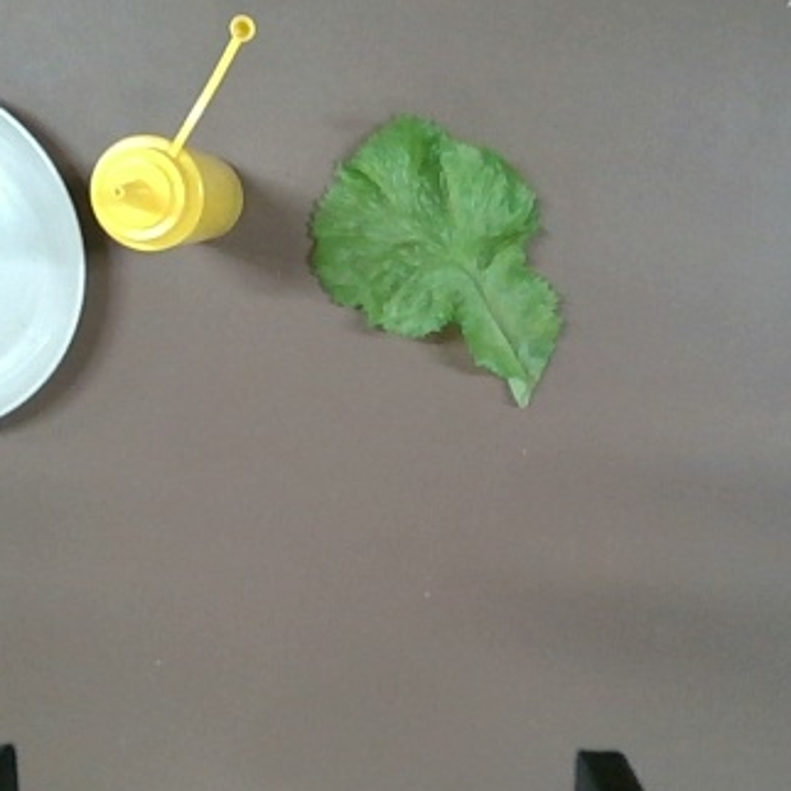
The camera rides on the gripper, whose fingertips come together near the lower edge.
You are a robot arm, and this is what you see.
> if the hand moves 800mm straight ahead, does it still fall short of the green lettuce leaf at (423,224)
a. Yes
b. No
b
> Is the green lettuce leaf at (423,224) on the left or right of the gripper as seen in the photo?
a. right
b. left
a
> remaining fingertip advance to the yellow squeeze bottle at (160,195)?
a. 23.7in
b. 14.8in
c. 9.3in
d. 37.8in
c
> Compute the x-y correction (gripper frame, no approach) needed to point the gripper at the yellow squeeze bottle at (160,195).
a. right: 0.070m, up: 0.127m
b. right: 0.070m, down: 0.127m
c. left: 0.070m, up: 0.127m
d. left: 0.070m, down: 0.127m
c
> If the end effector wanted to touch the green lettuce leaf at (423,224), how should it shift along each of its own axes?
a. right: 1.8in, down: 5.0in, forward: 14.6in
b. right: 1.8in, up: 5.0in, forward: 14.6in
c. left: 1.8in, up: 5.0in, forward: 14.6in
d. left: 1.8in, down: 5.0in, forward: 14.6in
b
